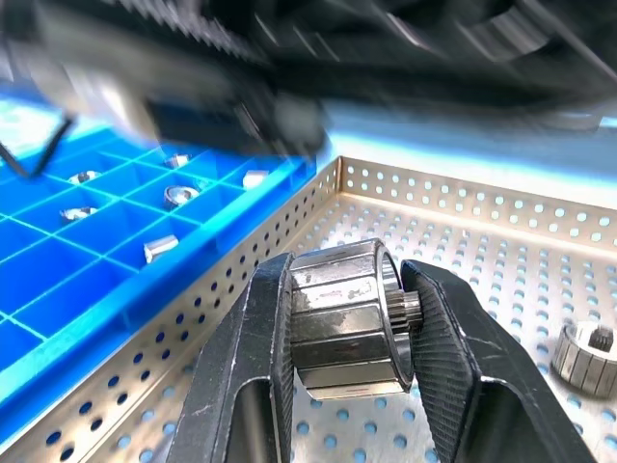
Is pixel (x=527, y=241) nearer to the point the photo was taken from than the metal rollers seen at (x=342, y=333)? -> no
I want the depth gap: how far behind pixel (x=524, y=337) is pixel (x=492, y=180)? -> 17.1cm
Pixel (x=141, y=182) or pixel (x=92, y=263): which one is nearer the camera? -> pixel (x=92, y=263)
